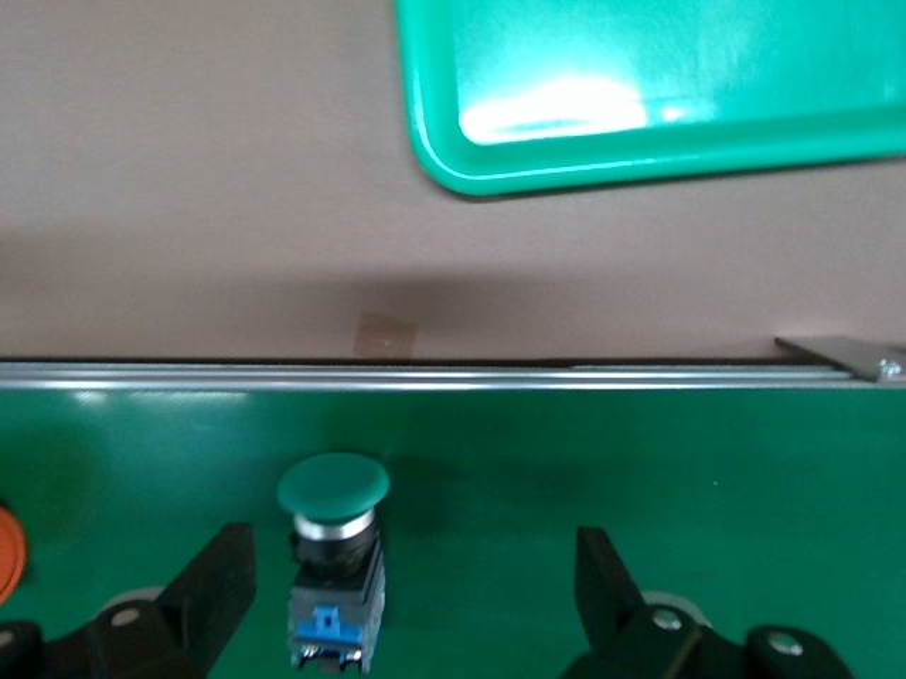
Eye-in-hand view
- the green tray at pixel column 667, row 140 lateral side: right
- hand lateral shift for the green-capped button at pixel column 337, row 559: 3.2 cm to the left
- Gripper-view vertical move to the green tray at pixel column 667, row 140: up
